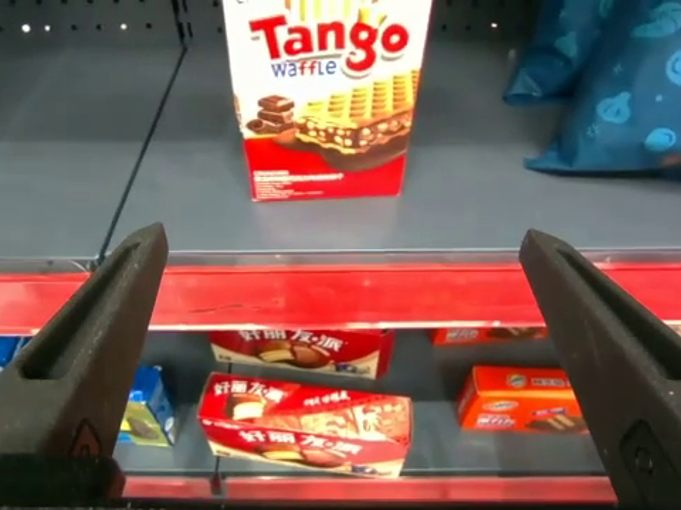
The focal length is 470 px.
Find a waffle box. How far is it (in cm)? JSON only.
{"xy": [324, 54], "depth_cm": 22.3}
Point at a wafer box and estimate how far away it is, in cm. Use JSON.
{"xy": [517, 398], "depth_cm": 52.7}
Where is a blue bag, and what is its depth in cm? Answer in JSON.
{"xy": [576, 43], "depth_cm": 32.9}
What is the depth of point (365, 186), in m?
0.286
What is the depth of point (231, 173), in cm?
31.1
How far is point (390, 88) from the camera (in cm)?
23.8
